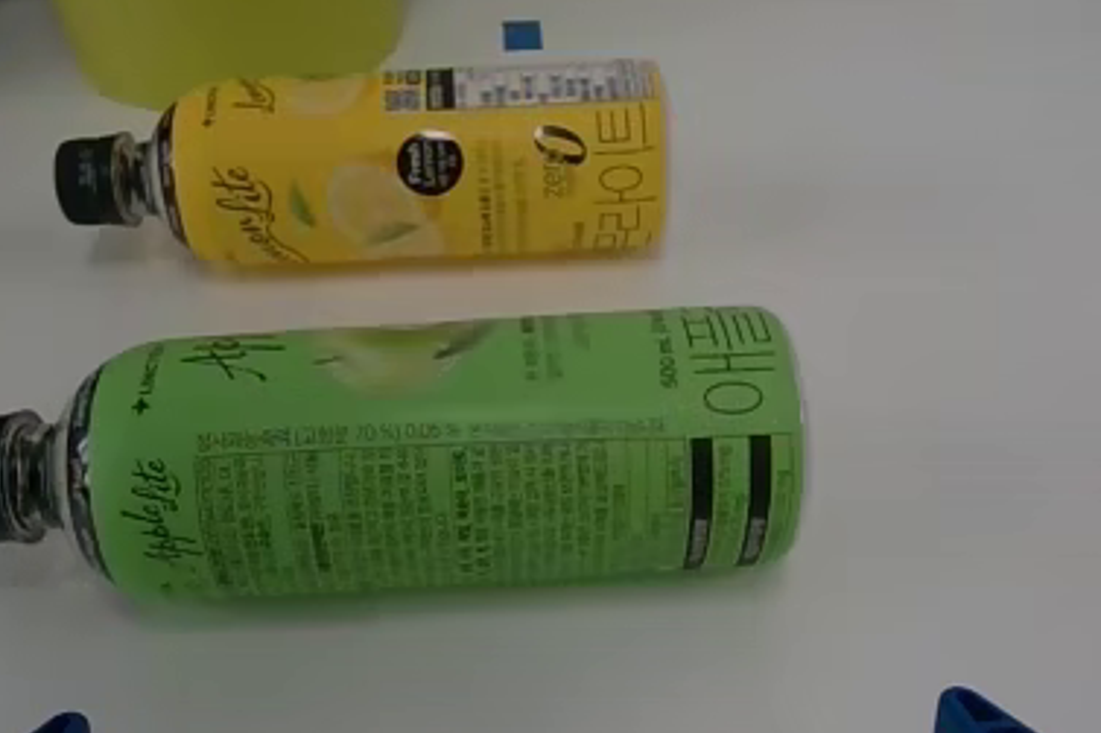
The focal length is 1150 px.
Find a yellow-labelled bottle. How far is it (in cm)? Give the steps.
Position in the image: (492, 156)
Edges: (56, 182), (663, 153)
Size in pixels = sqrt((663 - 56)^2 + (182 - 153)^2) = 608 px
True size ≈ 20.2 cm
Depth = focal length * true size / size in pixels = 1150 * 20.2 / 608 = 38.2 cm
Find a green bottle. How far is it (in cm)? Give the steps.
Position in the image: (649, 442)
Edges: (351, 331), (368, 587)
Size in pixels = sqrt((368 - 351)^2 + (587 - 331)^2) = 257 px
True size ≈ 5.9 cm
Depth = focal length * true size / size in pixels = 1150 * 5.9 / 257 = 26.4 cm
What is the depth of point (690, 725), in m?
0.256
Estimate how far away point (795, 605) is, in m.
0.281
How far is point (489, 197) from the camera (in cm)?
37.1
